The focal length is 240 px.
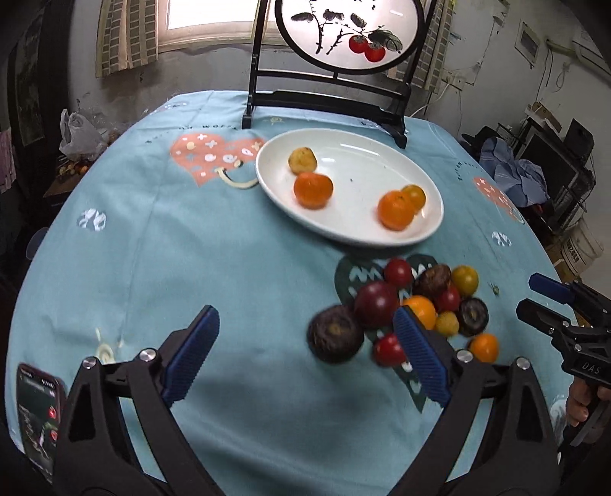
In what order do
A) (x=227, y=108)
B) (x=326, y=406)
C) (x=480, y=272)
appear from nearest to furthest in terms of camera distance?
(x=326, y=406), (x=480, y=272), (x=227, y=108)

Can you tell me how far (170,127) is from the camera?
1.149 ft

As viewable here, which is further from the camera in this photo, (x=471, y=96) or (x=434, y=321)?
(x=471, y=96)

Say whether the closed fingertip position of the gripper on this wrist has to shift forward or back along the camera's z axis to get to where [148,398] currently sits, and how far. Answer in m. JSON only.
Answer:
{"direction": "back", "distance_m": 0.085}

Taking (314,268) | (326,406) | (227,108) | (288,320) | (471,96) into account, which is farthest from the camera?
(471,96)

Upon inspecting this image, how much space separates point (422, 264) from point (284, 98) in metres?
0.423

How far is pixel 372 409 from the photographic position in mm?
142

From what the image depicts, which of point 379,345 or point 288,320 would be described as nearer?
point 379,345

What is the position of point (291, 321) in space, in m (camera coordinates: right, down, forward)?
(-0.012, 0.064, 0.184)

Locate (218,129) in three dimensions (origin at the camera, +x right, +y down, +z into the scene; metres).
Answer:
(-0.157, -0.202, 0.368)

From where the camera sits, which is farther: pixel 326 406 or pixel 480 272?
pixel 480 272

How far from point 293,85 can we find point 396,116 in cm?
67.7

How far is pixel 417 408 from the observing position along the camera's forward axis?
14.2 cm

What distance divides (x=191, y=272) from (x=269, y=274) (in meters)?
0.072

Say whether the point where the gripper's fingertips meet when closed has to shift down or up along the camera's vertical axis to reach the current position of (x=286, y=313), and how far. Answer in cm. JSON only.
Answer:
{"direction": "down", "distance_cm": 2.4}

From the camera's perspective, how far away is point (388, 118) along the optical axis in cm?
48.4

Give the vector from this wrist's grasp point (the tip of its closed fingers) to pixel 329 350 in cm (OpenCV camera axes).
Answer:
(1.8, 4.3, 2.6)

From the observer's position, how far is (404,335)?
98 mm

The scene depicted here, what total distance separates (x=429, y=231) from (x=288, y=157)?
218 mm

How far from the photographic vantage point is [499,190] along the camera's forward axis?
1.478 feet

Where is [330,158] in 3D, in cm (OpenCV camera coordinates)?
(3.9, -13.2, 35.4)

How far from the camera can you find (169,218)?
225 mm

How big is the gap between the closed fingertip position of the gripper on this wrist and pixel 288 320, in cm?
6.3

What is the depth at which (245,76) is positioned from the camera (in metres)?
0.850

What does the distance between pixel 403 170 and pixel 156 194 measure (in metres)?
0.366

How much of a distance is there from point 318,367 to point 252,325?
0.061 metres

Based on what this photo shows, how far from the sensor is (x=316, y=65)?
15.31 inches
